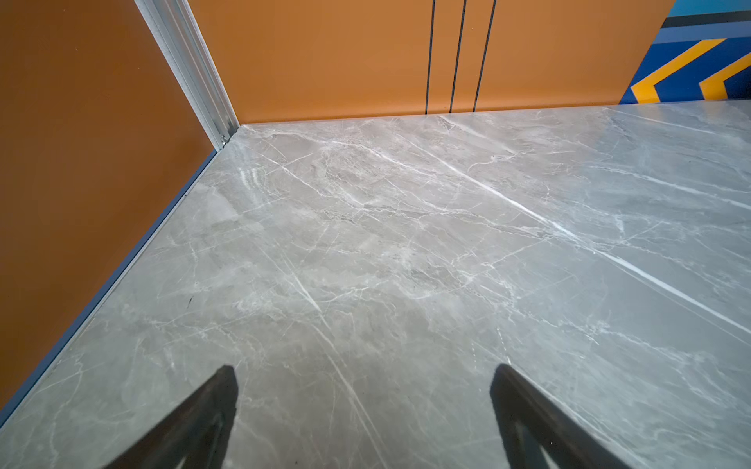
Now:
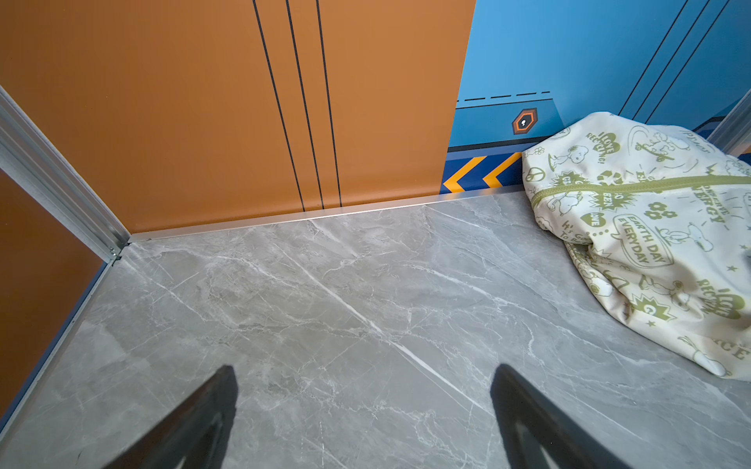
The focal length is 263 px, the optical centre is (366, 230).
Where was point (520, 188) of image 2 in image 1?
out of view
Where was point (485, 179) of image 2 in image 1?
[702, 85]
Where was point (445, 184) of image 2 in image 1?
[633, 89]
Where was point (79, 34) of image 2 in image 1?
out of view
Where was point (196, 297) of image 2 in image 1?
[311, 174]
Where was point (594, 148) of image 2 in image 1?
out of view
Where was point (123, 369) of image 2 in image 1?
[235, 228]
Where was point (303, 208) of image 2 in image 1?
[426, 110]
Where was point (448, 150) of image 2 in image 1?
[665, 24]
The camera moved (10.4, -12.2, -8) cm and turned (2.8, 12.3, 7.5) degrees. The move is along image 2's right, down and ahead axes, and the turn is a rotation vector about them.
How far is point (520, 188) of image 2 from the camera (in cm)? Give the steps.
Same point in image 1: out of view, so can't triangulate
Depth by eye ~ 51.9 cm
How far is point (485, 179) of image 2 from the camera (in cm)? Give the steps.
Same point in image 1: (702, 85)
Lens distortion: small, but non-square pixels can throw off triangulation
Depth by eye ~ 53.5 cm
